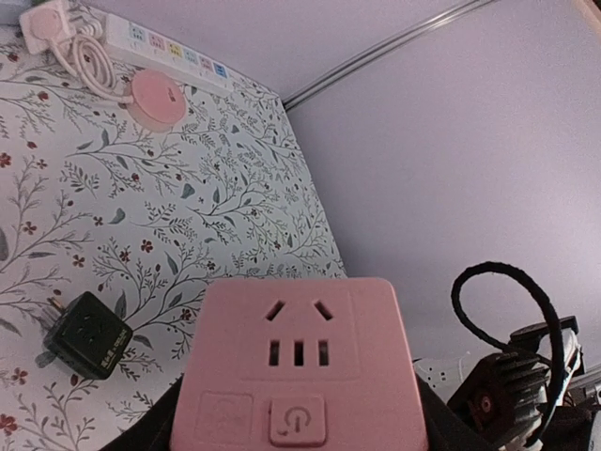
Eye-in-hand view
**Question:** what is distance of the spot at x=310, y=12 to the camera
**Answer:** 0.610 m

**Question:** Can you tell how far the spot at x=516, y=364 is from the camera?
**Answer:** 0.102 m

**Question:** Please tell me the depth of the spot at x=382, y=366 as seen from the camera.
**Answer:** 0.074 m

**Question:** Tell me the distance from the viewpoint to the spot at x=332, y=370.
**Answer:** 0.073 m

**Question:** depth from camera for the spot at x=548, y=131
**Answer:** 0.604 m

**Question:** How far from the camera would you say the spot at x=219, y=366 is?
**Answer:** 0.073 m

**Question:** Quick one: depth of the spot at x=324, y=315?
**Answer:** 0.088 m

